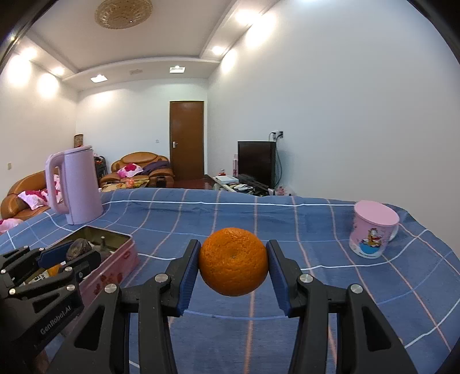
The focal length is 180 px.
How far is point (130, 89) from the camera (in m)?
3.203
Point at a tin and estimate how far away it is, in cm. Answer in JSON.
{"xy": [115, 270], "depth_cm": 19.3}
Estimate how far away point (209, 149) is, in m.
4.091
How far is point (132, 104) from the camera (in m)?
3.345
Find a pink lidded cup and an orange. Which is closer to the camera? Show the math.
Pink lidded cup: pixel (374, 229), depth ≈ 22.6 cm
Orange: pixel (233, 266), depth ≈ 9.5 cm
Compare the depths: 9.5 < 22.6
Closer to the camera: orange
